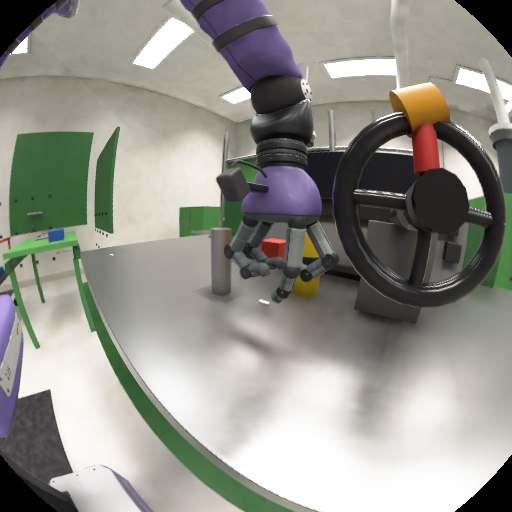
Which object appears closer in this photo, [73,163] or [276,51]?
[276,51]

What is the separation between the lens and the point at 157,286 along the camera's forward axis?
1.398 feet

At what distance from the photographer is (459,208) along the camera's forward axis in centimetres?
7.6

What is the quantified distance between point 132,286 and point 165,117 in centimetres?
451.1

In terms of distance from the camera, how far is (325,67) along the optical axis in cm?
208.2

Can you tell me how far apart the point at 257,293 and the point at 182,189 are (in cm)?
432.6

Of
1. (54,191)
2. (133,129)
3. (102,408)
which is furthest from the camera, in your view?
(133,129)

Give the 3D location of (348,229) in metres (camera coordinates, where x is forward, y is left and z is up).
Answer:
(0.167, -0.086, 0.025)

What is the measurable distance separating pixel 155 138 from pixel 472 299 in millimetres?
4775

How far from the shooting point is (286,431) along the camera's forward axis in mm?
122

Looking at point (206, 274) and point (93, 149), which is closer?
point (206, 274)

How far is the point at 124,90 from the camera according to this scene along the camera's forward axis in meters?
2.235

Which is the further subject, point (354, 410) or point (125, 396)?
point (125, 396)

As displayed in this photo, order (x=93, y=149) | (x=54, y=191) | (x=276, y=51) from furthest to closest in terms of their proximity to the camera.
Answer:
1. (x=93, y=149)
2. (x=54, y=191)
3. (x=276, y=51)

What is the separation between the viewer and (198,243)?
1022 mm

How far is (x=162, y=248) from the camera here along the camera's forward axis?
86.0 centimetres

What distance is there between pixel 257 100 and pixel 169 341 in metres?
0.332

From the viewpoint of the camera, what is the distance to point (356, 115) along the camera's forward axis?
305.7 cm

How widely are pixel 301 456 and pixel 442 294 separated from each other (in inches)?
7.30

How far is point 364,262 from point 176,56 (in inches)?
156.97

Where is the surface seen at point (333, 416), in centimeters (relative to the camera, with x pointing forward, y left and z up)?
(13.3, -7.5, -15.5)

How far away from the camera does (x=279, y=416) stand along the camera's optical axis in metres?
0.139

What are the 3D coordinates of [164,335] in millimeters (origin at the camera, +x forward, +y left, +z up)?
(252, 136, -118)
